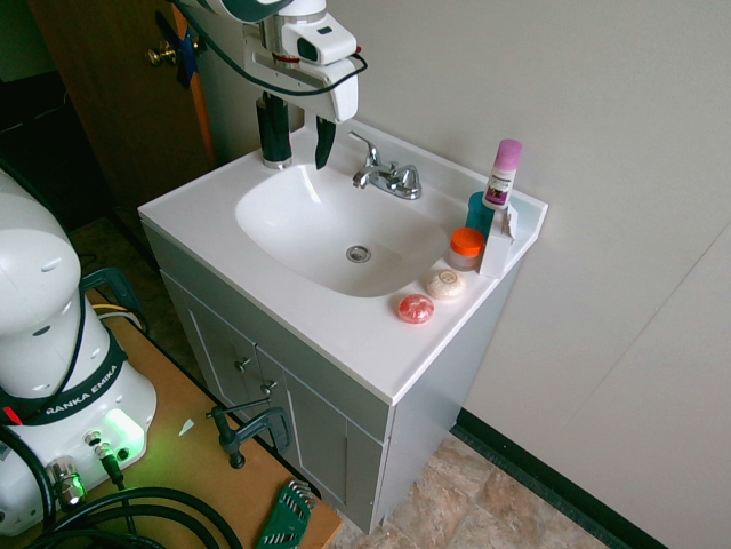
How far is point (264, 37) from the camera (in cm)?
56.6
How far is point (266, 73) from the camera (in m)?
0.64
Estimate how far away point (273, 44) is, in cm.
56.2
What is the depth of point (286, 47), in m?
0.56
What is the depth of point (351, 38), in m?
0.56
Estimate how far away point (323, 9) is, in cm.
55.4
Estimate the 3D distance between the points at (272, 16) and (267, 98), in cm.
14.9
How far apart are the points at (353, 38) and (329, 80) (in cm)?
6.1
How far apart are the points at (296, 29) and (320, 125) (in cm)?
12.8
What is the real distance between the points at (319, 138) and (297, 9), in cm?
16.7
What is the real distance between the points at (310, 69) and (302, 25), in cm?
5.1
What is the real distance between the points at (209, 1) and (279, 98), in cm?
20.9
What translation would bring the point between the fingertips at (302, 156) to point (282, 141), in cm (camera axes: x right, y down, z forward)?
-3.2, -2.6, 0.8
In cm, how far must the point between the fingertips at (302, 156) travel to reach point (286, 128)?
5.1
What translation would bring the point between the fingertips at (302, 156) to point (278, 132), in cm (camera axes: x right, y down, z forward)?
-3.6, -3.5, -0.9
